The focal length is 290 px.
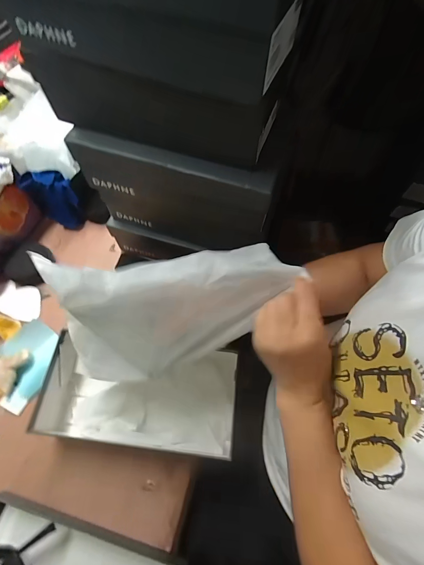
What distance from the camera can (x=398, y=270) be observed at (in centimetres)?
28.9

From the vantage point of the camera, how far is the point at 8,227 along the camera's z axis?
0.590m

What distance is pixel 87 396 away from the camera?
1.697 feet

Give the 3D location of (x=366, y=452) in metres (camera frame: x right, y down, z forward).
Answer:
(0.128, 0.141, 0.243)

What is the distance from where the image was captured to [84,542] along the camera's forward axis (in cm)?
42.5

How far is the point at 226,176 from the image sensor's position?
37.9 cm

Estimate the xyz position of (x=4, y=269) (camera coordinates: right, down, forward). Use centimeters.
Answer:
(-41.5, -2.5, 58.9)

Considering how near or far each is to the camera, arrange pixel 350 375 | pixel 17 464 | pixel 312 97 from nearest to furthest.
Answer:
1. pixel 350 375
2. pixel 17 464
3. pixel 312 97

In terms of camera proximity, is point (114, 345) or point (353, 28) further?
point (353, 28)

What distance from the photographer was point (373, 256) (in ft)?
1.288

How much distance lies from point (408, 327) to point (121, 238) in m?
0.519

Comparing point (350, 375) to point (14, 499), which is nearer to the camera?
point (350, 375)

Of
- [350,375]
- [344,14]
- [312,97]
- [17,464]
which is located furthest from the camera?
[312,97]

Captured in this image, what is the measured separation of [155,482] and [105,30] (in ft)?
1.918

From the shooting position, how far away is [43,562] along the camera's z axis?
413 mm

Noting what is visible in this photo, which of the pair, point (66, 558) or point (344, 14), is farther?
point (344, 14)

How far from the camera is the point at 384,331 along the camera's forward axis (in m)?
0.265

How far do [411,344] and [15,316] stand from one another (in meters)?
0.641

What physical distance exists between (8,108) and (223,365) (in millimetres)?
799

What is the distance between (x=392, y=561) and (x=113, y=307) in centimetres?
33.3

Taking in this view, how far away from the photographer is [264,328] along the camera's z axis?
304mm

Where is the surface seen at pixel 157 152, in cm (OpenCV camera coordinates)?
(-7.3, -17.6, 39.5)

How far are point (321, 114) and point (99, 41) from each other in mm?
850
